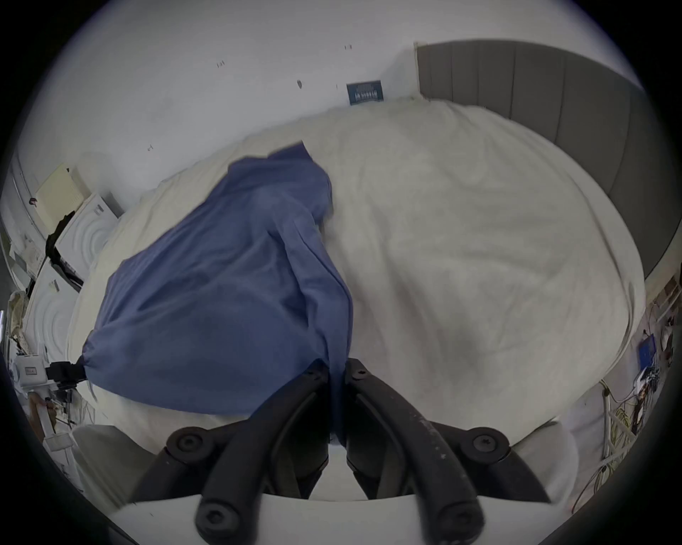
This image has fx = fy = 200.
**Which is farther away in this picture, point (x=192, y=139) or point (x=480, y=238)?
A. point (x=192, y=139) B. point (x=480, y=238)**
A

**So how far away from us is point (x=186, y=288) in this picture?
A. 0.919 m B. 0.436 m C. 1.936 m D. 0.207 m**
D

**depth of point (x=442, y=363)
A. 0.042 m B. 0.060 m C. 0.122 m D. 0.086 m**
C

